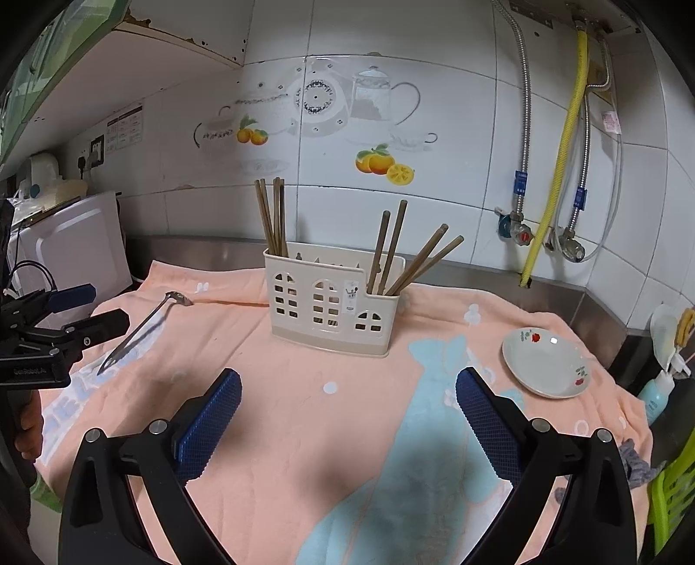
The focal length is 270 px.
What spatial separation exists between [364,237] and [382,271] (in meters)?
0.116

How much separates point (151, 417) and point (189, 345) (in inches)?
5.88

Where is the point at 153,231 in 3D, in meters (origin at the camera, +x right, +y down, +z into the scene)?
(-0.475, -0.157, 0.519)

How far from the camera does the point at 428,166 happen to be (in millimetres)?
394

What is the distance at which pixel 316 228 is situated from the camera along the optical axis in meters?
0.475

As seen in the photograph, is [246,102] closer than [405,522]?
No

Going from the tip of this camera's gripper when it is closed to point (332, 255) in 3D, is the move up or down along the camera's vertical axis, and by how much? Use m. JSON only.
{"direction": "up", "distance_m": 0.096}

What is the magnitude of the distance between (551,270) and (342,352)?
1.503ft

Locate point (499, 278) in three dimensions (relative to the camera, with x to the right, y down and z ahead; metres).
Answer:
(0.286, -0.032, 0.441)

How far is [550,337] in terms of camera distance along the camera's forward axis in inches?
15.93

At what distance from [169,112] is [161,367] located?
1.683 feet

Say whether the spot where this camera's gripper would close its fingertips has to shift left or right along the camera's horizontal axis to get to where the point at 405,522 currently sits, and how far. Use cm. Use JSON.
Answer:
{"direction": "right", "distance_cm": 5.5}

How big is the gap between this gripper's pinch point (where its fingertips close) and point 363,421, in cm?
20.3

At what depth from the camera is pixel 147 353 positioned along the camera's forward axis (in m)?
0.341

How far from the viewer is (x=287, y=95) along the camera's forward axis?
0.359 m

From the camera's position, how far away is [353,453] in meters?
0.255

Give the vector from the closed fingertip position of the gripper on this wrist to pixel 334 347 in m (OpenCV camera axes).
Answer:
(-0.020, 0.043, 0.273)

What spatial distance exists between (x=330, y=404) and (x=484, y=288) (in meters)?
0.343

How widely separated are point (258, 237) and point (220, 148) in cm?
19.7

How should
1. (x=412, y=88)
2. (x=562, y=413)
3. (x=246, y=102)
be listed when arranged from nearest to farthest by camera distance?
(x=562, y=413)
(x=412, y=88)
(x=246, y=102)

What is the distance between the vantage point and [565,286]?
1.407ft

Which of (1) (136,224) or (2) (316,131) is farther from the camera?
(1) (136,224)

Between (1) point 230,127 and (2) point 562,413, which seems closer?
(2) point 562,413

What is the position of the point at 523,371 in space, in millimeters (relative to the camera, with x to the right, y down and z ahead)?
(288, 124, 356)

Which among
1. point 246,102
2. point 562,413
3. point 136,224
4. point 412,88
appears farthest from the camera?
point 136,224

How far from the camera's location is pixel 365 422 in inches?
11.58

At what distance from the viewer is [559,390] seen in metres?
0.307
